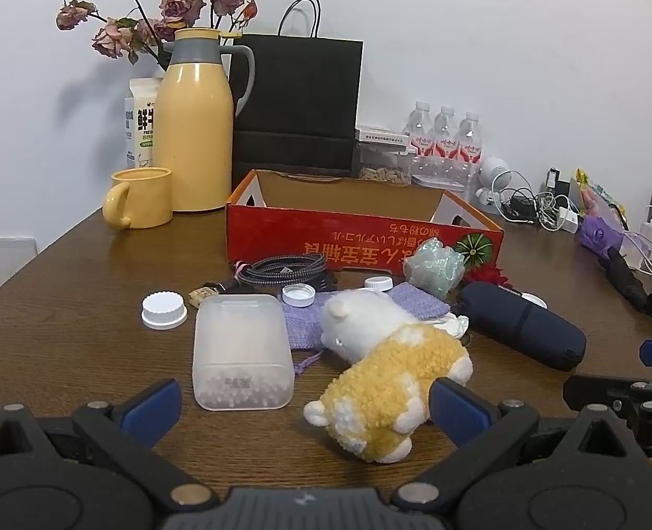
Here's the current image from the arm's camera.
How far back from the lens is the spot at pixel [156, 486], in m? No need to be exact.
approximately 0.06m

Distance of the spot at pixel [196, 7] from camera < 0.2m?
nope

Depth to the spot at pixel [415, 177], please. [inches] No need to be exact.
approximately 32in

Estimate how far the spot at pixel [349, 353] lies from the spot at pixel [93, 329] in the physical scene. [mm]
approximately 220mm

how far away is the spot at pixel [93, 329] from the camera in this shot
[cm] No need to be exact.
approximately 29cm

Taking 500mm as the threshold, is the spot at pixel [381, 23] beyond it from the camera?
yep

